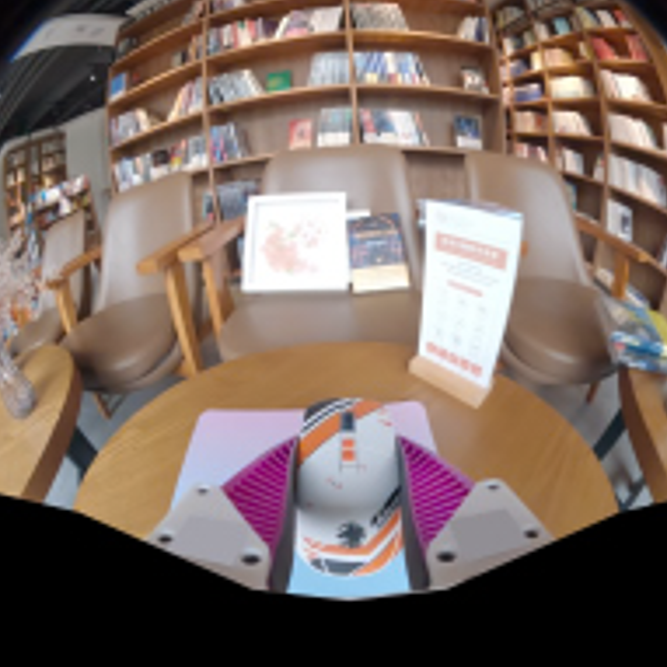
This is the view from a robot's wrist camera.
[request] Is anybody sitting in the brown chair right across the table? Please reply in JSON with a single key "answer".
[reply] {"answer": "no"}
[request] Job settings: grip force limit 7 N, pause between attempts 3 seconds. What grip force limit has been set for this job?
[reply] The grip force limit is set to 7 N.
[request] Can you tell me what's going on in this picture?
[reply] A gripper with magenta ribbed fingers is positioned around a white, orange and black computer mouse on a pastel mat, in a room with brown chairs and tall bookshelves.
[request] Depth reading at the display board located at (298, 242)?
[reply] 823 millimeters
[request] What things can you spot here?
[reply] I can see a computer mouse, a pastel mat, wooden tables, a sign in a wooden base, a framed picture, brown chairs, and shelves full of books.
